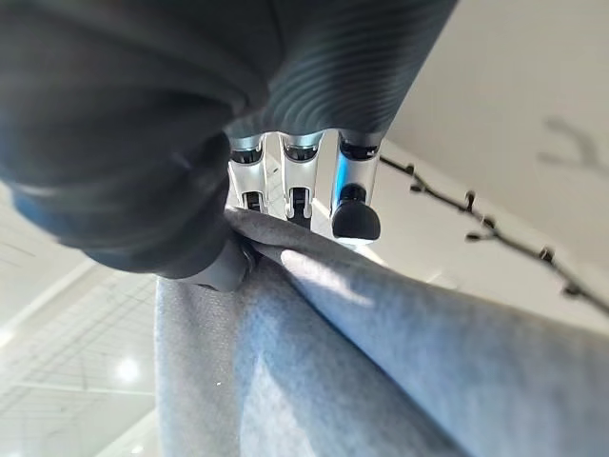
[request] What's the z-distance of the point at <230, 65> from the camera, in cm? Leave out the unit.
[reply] 5.4
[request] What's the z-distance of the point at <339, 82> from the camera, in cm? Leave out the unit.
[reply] 7.1
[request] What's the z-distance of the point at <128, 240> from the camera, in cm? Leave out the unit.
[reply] 6.5
